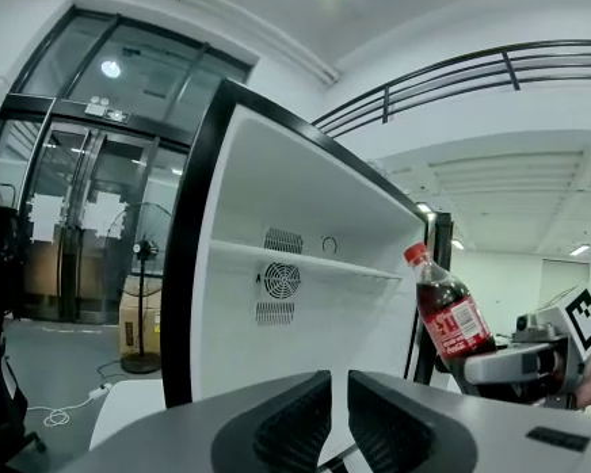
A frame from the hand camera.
Could you figure out which of the surface at (290, 355) and the surface at (435, 206) is farther away?
(A) the surface at (435, 206)
(B) the surface at (290, 355)
-> (A) the surface at (435, 206)
Could you figure out which of the surface at (330, 283) and the bottle located at (442, 313) is farther away?
(A) the bottle located at (442, 313)
(B) the surface at (330, 283)
-> (B) the surface at (330, 283)
Could you figure out which of the surface at (152, 176) and the surface at (483, 105) is farther away?
(A) the surface at (483, 105)
(B) the surface at (152, 176)
-> (B) the surface at (152, 176)
